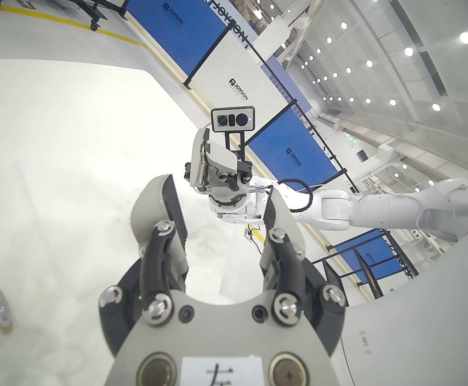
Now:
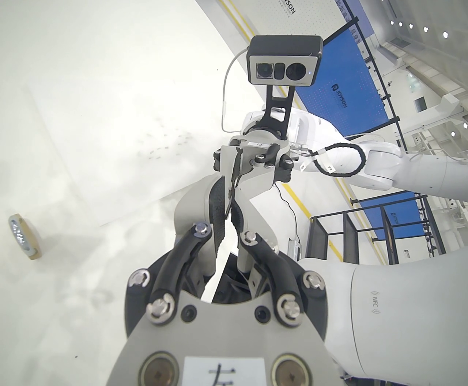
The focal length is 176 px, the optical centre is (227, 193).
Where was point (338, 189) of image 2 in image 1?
[311, 237]
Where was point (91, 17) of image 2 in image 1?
[82, 107]
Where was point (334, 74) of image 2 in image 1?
[286, 141]
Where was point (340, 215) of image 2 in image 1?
[320, 263]
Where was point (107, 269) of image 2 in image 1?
[80, 344]
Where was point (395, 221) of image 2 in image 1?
[372, 261]
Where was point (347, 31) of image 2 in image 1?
[290, 110]
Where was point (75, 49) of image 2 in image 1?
[66, 131]
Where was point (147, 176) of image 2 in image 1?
[126, 239]
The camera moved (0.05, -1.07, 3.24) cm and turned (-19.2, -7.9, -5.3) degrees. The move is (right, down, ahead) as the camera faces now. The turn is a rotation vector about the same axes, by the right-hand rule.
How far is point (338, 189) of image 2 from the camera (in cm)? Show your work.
Same point in image 1: (311, 237)
Lens distortion: small
Corrected for the turn = (311, 237) rotated by (19.2, 7.9, 5.3) degrees = (338, 187)
Disparity in y = 187 - 189 = -2 px, too small to triangulate
Depth by eye ~ 356.2 cm
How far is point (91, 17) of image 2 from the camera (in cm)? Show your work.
Same point in image 1: (82, 107)
Lens distortion: too large to triangulate
Depth by eye ~ 25.8 cm
